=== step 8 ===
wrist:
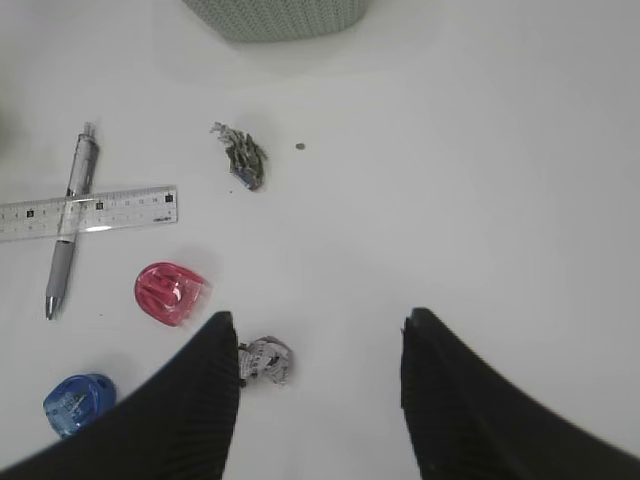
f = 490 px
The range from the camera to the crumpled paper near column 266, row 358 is 11.4 inches.
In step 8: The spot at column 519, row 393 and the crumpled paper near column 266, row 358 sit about 8.8 inches from each other.
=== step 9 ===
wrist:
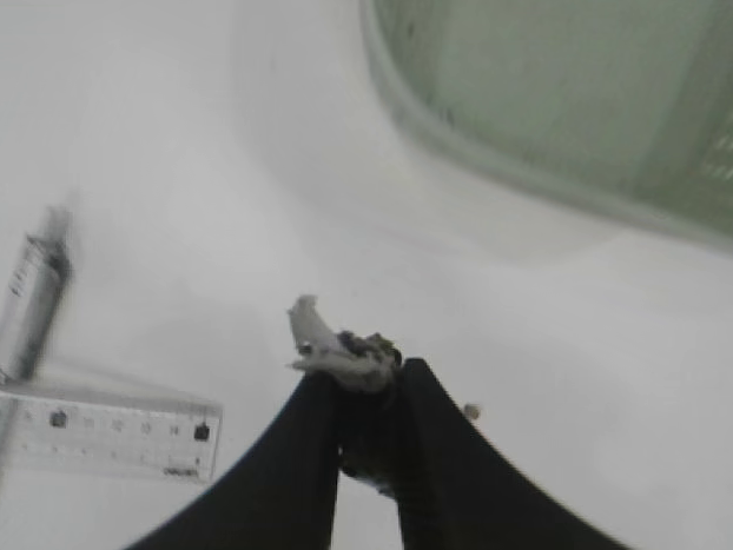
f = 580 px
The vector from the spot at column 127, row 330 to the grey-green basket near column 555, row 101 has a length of 7.0 inches.
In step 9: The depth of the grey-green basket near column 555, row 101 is 8.3 inches.
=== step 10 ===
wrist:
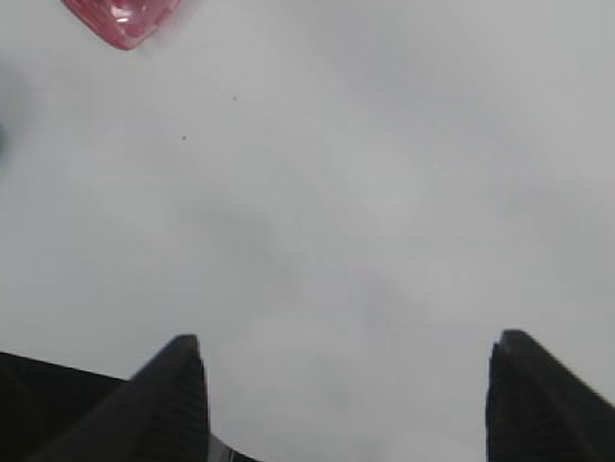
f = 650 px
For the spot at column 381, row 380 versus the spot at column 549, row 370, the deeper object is the spot at column 381, row 380.
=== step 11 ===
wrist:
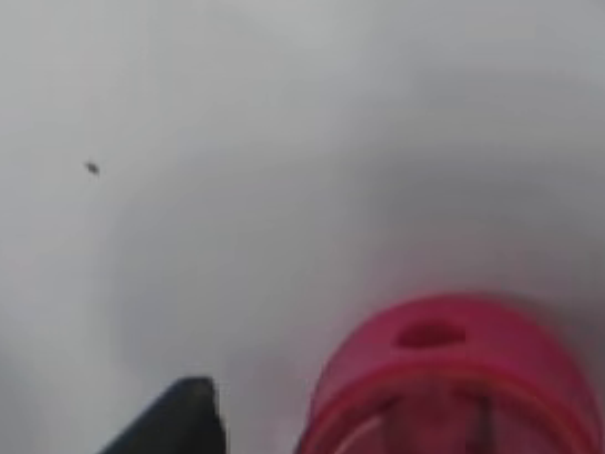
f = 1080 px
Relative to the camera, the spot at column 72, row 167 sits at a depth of 5.2 inches.
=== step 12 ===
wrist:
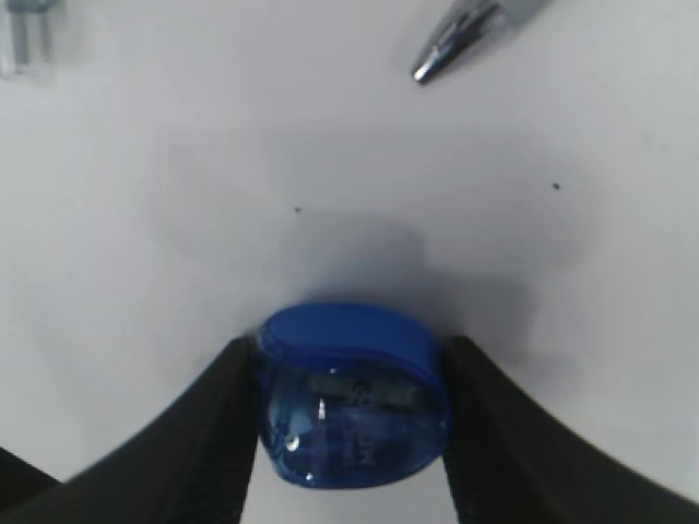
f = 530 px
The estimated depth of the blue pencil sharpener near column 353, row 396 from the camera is 4.0 inches.
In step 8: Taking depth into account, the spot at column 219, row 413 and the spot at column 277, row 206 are 10.0 inches apart.
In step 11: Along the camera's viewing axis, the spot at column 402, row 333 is 4.8 inches out.
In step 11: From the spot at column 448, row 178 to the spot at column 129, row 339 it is 1.8 inches.
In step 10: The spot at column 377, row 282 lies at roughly 10.2 inches from the camera.
